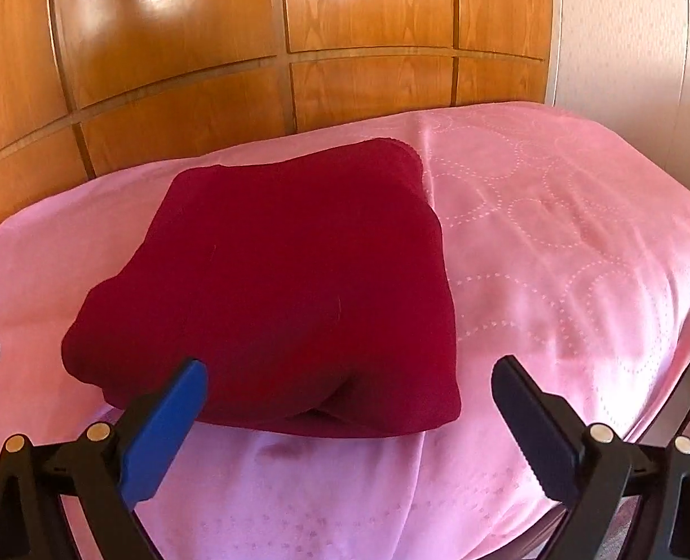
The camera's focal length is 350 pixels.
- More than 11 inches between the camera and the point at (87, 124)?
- yes
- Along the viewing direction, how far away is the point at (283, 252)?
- ~8.1 inches
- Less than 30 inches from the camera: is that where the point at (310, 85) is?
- yes
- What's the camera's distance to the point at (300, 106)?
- ~22.3 inches
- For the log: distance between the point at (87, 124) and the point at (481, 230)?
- ~23.8 inches
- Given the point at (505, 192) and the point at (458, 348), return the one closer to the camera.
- the point at (458, 348)
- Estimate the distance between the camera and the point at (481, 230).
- ~12.2 inches
